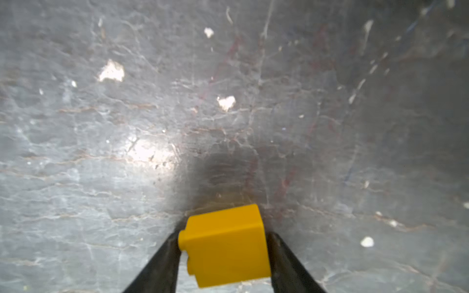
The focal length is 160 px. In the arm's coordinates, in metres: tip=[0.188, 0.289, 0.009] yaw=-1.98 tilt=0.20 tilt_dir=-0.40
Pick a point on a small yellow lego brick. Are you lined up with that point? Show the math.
Small yellow lego brick: pixel (222, 239)
Spot straight below the gripper: (226, 240)
Gap right in the image ≈ -0.002 m
Gap up in the image ≈ 0.012 m
Image right, in the arm's axes = (cos(yaw), sin(yaw)) = (cos(-1.98), sin(-1.98)) = (-0.398, -0.917)
Image up, in the arm's axes = (-sin(yaw), cos(yaw)) = (0.917, -0.398)
Move = gap right × image right + gap up × image up = -0.002 × (-0.398, -0.917) + 0.012 × (0.917, -0.398) = (0.012, -0.003) m
Target = tip + move = (0.188, 0.289) + (0.012, -0.003) = (0.200, 0.286) m
Distance to move = √(0.012² + (-0.003)²) = 0.012 m
Lined up (within 0.02 m)? 0.012 < 0.02, so yes
